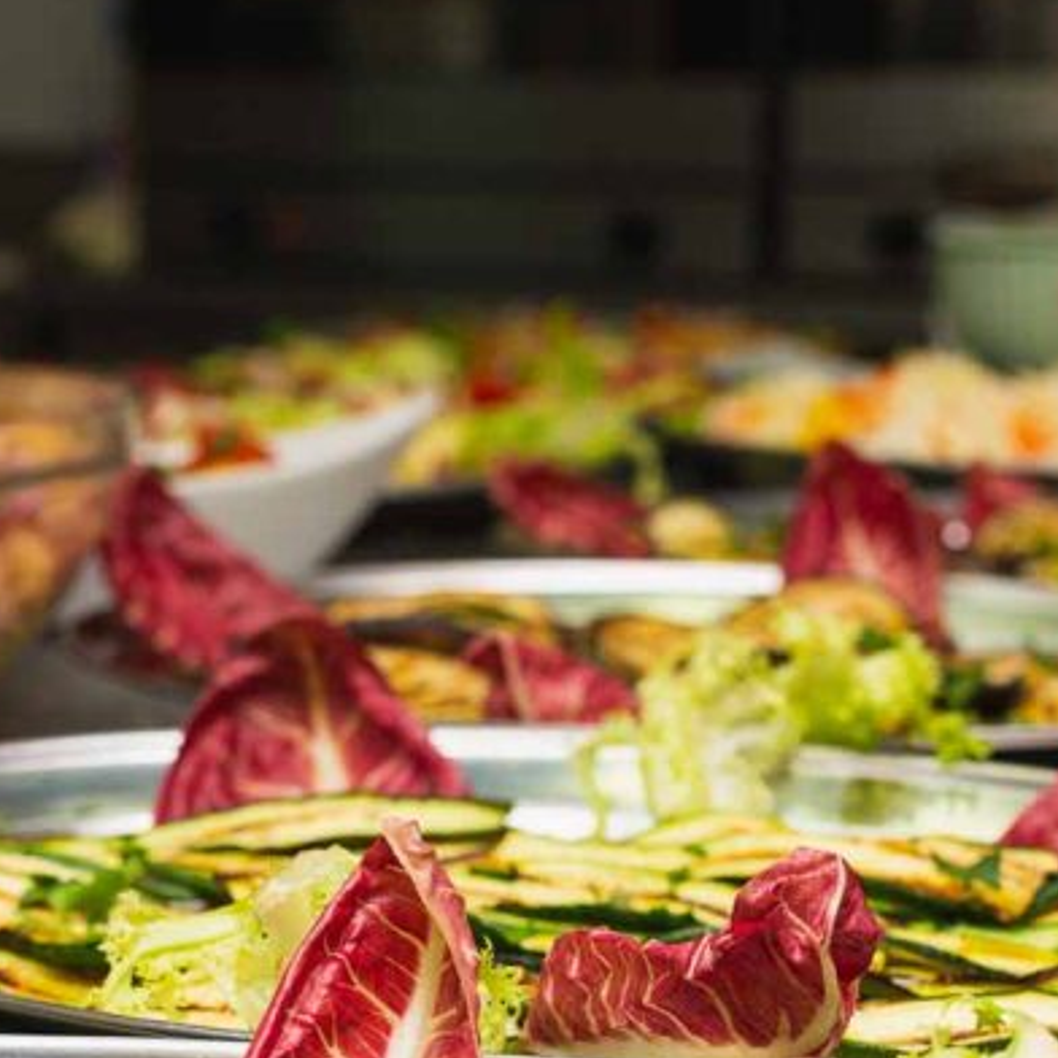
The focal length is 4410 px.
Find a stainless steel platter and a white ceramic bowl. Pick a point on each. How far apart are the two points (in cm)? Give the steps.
Stainless steel platter: pixel (746, 581), depth ≈ 163.2 cm
White ceramic bowl: pixel (306, 487), depth ≈ 165.1 cm
Offset across the image ≈ 16.8 cm
Depth offset = 165.1 - 163.2 = 1.9 cm
Distance = √(offset across the image² + depth offset²) = √(16.8² + 1.9²) = 16.9 cm
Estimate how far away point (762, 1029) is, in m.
1.11
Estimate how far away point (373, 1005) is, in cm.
105.7
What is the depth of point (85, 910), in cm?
119.9
